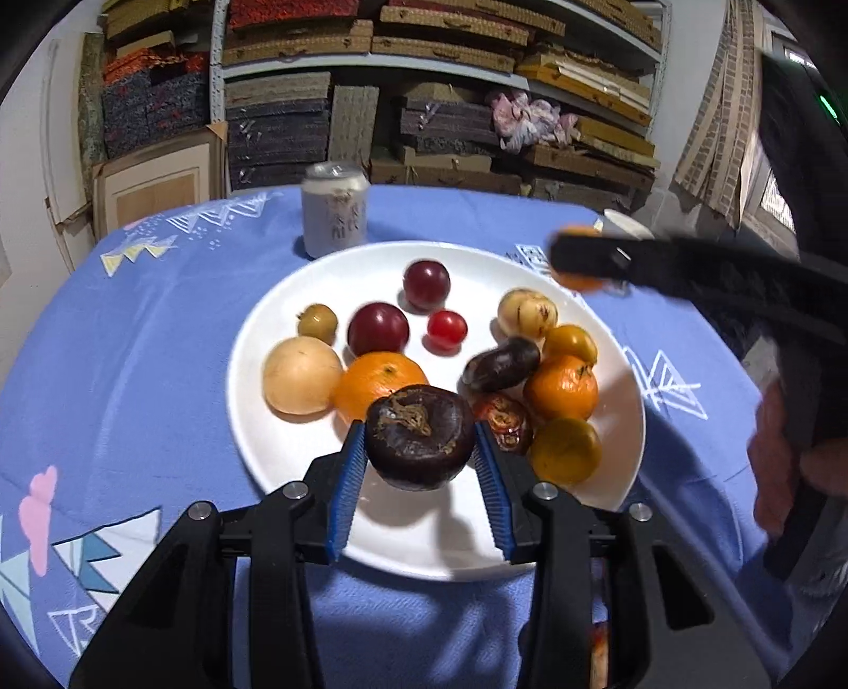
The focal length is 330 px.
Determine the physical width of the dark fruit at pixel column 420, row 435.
38 millimetres
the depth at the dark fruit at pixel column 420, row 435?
105 millimetres
